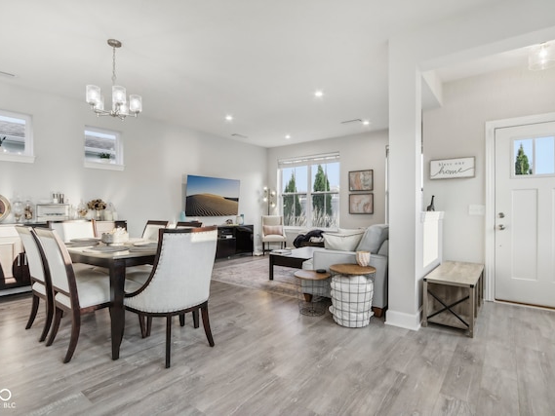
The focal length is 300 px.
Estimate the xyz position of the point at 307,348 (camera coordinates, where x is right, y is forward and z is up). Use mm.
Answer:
(239, 2385, -1105)

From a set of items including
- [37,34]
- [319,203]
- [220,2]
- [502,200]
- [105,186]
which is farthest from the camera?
[319,203]

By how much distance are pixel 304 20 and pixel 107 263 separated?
8.31 feet

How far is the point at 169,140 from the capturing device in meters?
5.88

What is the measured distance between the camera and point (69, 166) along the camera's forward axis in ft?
15.1

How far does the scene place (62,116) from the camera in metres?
4.54

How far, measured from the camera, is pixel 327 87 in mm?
4105

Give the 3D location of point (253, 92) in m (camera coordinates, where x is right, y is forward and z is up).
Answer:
(-0.34, 4.29, 1.64)

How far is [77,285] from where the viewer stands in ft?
7.45

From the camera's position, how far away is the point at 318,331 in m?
2.71

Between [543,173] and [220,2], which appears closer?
[220,2]

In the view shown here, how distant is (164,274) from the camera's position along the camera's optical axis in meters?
2.08

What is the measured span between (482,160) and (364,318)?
8.07 ft

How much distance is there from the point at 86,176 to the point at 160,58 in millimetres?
2503

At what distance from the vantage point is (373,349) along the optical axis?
92.6 inches

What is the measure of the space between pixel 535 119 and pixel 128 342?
464 cm

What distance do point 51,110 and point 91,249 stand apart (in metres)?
3.12

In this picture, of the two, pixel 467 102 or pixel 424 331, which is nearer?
pixel 424 331

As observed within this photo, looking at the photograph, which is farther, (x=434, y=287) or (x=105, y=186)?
(x=105, y=186)

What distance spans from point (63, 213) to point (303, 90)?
3.87 meters

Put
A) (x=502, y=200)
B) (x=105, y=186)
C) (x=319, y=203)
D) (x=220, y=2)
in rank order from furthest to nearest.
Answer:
(x=319, y=203)
(x=105, y=186)
(x=502, y=200)
(x=220, y=2)

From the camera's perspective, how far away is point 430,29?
263 cm

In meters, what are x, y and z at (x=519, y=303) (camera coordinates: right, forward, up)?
(2.76, 3.42, -1.09)
